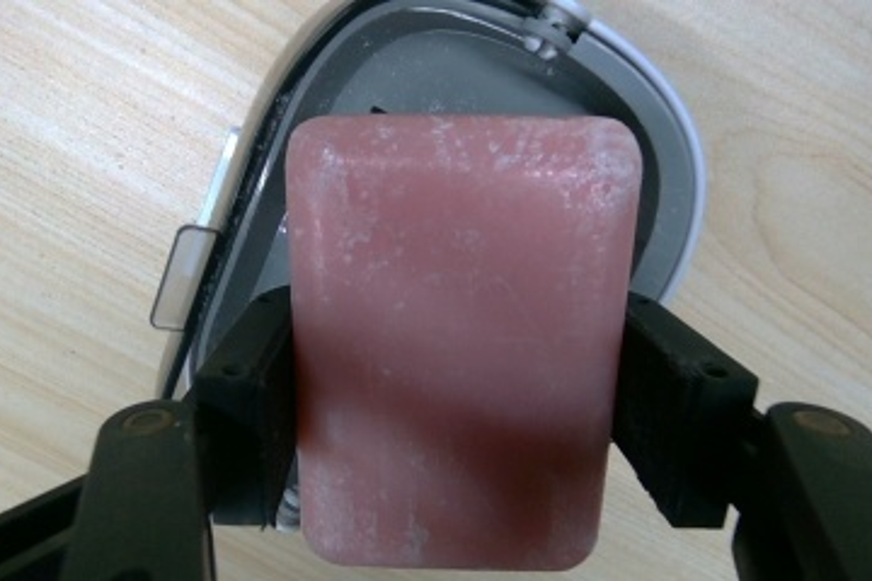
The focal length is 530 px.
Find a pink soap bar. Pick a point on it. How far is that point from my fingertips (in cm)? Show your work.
Where the fingertips would meet: pixel (442, 320), depth ≈ 11.2 cm
Pink soap bar: pixel (461, 214), depth ≈ 7.3 cm
Forward = object depth - fingertip depth = 7.3 - 11.2 = -3.9 cm
Right of the fingertips ≈ -0.1 cm
Down from the fingertips ≈ -1.7 cm
Straight-line distance = sqrt(forward^2 + right^2 + down^2) = sqrt((-3.9)^2 + (-0.1)^2 + (-1.7)^2) = 4.3 cm
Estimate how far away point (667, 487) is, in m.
0.074
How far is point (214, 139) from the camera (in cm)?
14.8
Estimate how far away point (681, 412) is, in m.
0.071
